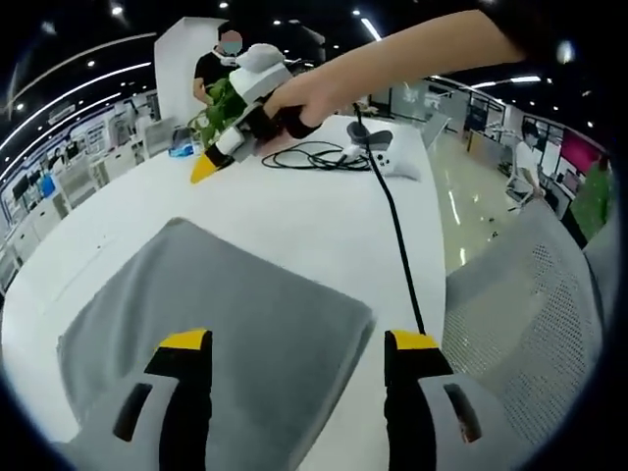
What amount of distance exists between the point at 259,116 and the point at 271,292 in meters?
0.21

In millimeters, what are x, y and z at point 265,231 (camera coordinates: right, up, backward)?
(-63, 12, -316)

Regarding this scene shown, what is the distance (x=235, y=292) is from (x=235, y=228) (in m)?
0.13

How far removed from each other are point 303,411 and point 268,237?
23.3cm

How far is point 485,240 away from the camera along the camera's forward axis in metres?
1.53

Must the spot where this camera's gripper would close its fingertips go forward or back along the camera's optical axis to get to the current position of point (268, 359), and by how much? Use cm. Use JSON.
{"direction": "forward", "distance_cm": 4.5}

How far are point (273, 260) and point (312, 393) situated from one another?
0.17 metres

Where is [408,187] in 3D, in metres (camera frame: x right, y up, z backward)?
(0.242, 0.121, -0.441)

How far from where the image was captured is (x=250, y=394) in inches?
5.54

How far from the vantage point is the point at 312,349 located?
0.585 feet

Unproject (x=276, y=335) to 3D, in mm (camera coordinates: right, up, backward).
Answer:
(-30, -95, -190)

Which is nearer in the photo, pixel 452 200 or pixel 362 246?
pixel 362 246

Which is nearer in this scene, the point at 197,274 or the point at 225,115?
the point at 197,274

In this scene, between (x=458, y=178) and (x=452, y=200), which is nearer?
(x=452, y=200)

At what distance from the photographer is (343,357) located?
17.1 centimetres

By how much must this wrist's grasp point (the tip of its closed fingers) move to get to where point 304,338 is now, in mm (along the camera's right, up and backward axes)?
(1, -46, -63)

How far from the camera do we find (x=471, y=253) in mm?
1410

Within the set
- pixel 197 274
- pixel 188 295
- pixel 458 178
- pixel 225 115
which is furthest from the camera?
pixel 458 178

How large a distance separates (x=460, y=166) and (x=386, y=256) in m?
4.34

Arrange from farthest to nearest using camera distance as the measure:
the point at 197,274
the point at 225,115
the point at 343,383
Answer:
the point at 225,115, the point at 197,274, the point at 343,383

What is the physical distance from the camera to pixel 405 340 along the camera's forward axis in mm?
90

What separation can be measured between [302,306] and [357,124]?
689 mm

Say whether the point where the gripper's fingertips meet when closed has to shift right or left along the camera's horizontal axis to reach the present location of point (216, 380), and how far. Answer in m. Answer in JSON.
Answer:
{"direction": "left", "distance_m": 0.081}

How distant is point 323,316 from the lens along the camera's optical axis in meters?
0.21

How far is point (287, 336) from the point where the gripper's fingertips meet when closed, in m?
0.08

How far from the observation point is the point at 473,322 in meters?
0.16

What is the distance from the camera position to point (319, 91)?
0.17 metres
